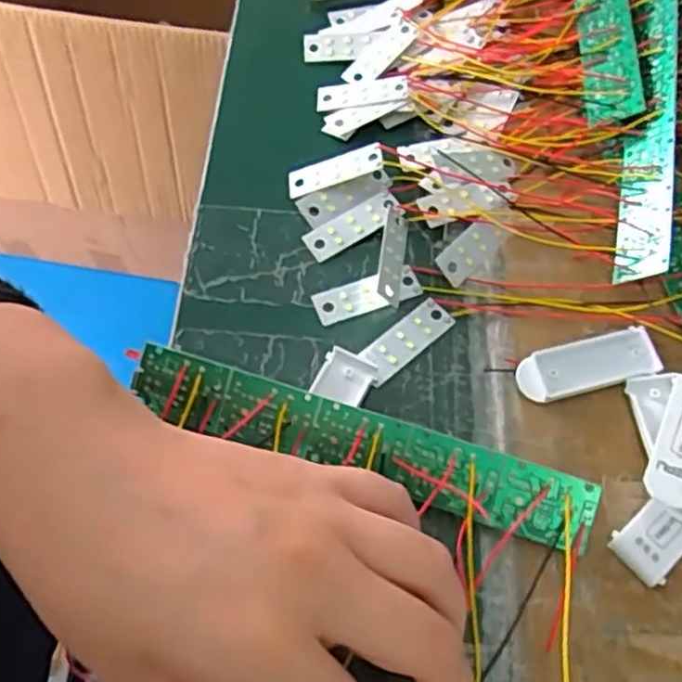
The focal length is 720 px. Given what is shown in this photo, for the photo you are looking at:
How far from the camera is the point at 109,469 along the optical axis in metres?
0.210

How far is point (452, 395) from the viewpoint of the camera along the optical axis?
11.41 inches

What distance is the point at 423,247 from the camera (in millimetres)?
324

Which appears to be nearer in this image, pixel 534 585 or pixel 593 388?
pixel 534 585

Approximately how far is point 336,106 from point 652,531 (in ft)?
0.803

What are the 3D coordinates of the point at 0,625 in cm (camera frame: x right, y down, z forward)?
(-13.4, 11.2, 30.5)

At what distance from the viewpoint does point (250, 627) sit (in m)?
0.188

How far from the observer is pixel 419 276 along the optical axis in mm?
314

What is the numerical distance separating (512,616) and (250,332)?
14.8 cm

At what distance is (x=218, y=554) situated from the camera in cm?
19.6

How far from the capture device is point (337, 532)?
0.694 feet

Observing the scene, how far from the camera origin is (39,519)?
20.6 centimetres

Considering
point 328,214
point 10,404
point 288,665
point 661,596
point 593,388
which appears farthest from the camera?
point 328,214

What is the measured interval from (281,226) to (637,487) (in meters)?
0.187

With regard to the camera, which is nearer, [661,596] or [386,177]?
[661,596]

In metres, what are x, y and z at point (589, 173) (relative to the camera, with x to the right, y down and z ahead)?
(0.114, -0.077, 0.316)

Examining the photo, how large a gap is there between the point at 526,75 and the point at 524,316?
5.12 inches

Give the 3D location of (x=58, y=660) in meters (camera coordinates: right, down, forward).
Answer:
(-0.098, 0.112, 0.270)

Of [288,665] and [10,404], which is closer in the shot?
[288,665]

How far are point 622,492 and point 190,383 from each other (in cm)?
16.8

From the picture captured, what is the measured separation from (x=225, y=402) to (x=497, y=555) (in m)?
0.114

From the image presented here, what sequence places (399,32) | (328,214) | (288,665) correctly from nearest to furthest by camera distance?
(288,665) → (328,214) → (399,32)

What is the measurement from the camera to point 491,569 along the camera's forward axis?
257 millimetres
